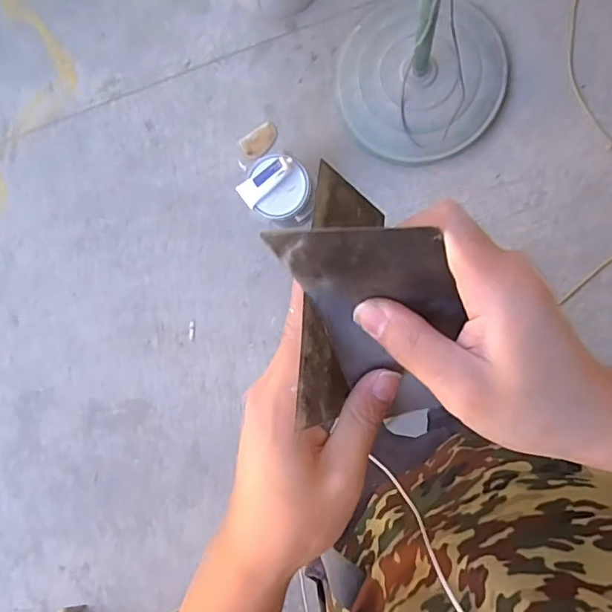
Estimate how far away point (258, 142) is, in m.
1.377
